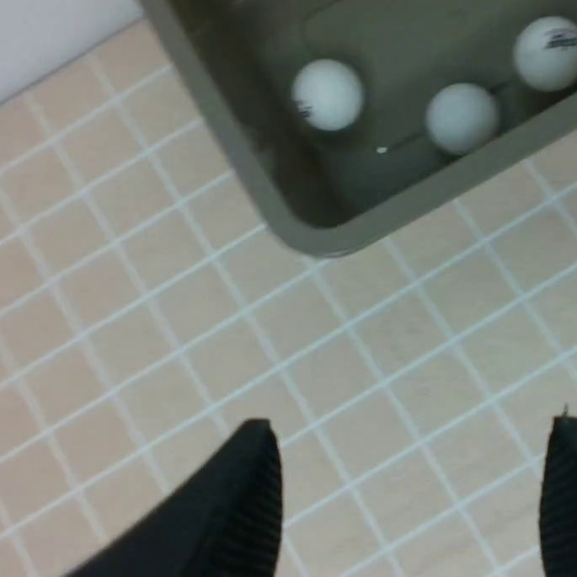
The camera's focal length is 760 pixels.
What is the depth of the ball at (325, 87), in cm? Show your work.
Physical size ≈ 4.0 cm
Opposite edges: (312, 61), (345, 127)
Apparent size = √((345 − 312)² + (127 − 61)²) = 74 px
Distance from the camera = focal length × physical size / apparent size = 760 × 4.0 / 74 = 41.1 cm
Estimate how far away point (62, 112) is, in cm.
48.2
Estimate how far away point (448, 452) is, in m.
0.424
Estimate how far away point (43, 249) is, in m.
0.472
